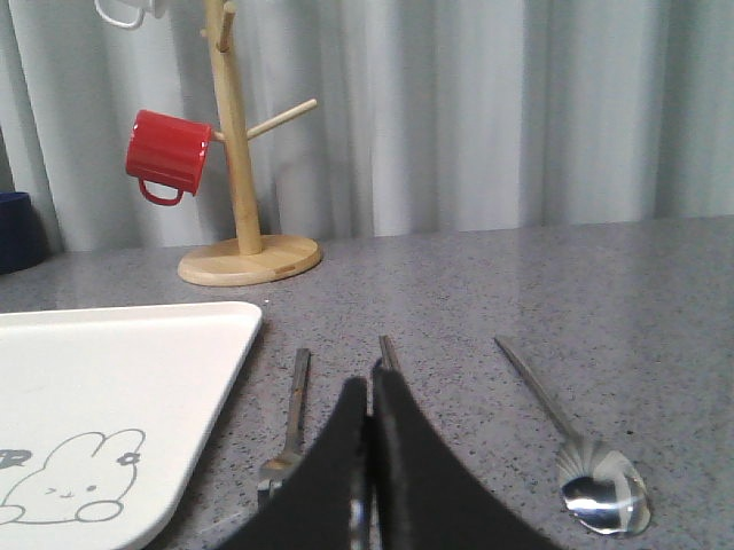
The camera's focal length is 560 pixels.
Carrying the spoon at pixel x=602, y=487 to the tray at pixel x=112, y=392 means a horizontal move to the left in the frame.
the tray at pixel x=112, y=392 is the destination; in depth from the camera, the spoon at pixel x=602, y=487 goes farther
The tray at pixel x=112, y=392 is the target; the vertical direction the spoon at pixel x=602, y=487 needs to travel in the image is up.
